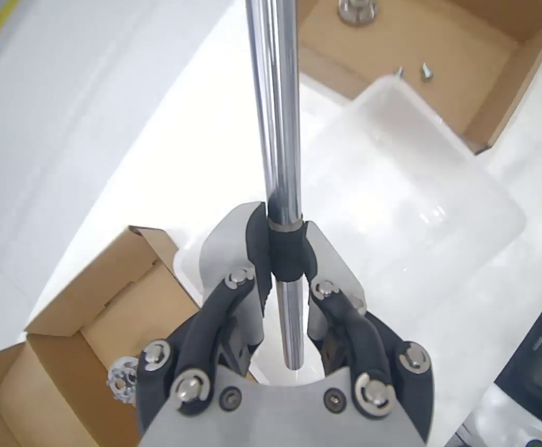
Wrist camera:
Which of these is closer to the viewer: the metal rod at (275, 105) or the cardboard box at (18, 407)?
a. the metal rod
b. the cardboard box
a
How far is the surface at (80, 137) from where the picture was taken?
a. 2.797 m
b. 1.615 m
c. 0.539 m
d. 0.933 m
d
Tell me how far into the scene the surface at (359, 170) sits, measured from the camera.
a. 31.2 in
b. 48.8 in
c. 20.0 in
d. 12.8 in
d
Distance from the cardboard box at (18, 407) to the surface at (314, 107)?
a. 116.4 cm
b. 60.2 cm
b
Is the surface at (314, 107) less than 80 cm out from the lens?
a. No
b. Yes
b
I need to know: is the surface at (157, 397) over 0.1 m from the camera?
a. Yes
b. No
b
